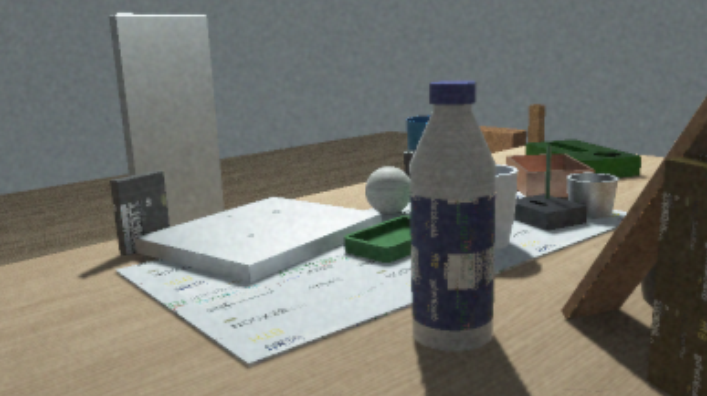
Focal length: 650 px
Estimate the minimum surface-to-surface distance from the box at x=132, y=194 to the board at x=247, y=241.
0.7 centimeters
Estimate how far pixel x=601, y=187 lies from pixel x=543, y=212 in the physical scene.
8.2 centimeters
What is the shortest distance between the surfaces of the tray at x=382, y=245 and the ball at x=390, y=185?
4.4 centimeters
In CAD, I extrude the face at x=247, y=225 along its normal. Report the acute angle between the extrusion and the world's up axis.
0°
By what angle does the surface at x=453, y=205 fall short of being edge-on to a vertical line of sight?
0°
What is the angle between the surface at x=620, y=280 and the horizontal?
56°
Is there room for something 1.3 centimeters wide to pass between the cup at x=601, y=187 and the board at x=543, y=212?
No
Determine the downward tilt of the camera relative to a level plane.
14°
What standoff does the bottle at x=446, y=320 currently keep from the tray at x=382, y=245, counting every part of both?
12.5 centimeters
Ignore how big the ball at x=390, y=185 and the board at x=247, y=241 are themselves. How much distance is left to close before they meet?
2.6 centimeters
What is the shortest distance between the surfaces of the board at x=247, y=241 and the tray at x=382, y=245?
1.5 centimeters
